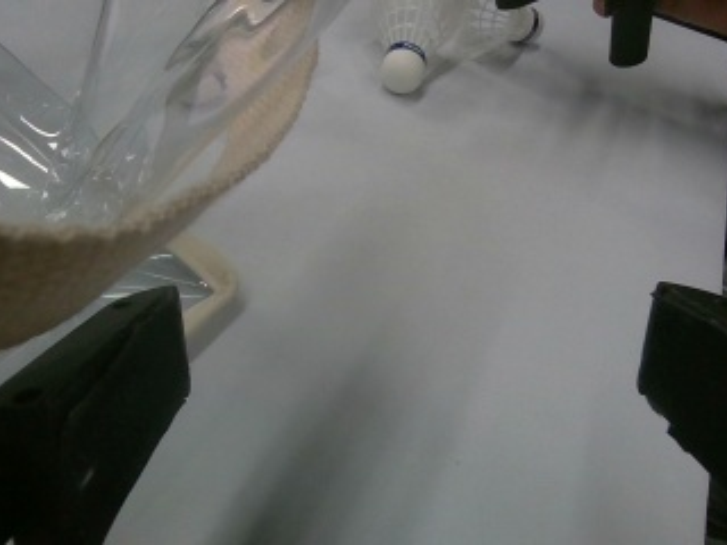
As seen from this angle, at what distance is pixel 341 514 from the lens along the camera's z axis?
0.137 meters

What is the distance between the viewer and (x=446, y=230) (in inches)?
8.89

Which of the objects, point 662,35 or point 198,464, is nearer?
point 198,464

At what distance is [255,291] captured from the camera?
0.185m

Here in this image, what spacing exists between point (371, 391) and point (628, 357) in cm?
10.6

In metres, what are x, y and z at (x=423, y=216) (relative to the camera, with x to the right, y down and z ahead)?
(0.028, -0.026, 0.230)

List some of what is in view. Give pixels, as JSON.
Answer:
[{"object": "clear bag", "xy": [53, 248]}]

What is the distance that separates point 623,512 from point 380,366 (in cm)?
8.8

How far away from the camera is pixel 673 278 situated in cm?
23.1

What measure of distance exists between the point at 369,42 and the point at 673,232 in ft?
0.747

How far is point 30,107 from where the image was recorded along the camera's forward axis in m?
0.237

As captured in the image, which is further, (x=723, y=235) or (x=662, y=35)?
(x=662, y=35)

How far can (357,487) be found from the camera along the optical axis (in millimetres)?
143

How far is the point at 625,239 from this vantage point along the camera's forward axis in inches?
9.62

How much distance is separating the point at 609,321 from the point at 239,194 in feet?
0.551

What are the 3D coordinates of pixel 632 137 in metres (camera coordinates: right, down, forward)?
(0.175, -0.088, 0.318)

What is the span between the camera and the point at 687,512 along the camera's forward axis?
15.4cm

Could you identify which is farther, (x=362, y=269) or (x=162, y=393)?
(x=362, y=269)
